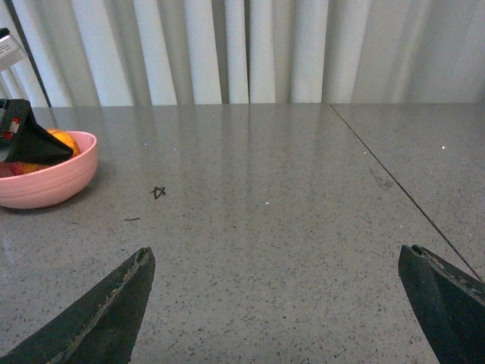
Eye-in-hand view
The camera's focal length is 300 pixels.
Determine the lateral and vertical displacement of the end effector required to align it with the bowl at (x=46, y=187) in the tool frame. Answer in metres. 0.205 metres left, 0.082 metres down
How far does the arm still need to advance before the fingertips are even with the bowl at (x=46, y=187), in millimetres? 182 millimetres
